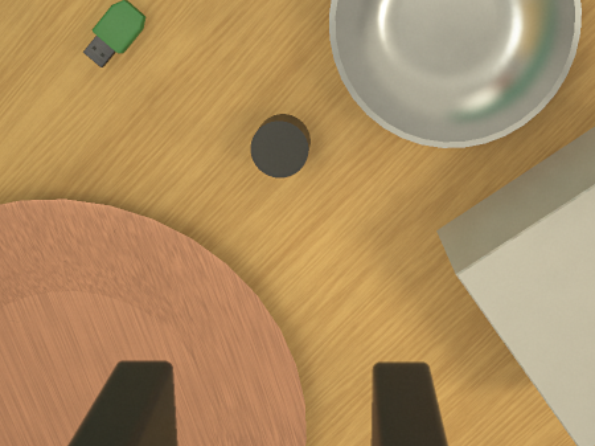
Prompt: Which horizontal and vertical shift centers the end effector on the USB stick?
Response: 10.4 centimetres left, 4.6 centimetres up

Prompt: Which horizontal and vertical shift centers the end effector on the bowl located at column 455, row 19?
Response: 6.9 centimetres right, 5.2 centimetres up

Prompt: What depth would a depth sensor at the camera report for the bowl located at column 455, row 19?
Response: 35.6 centimetres

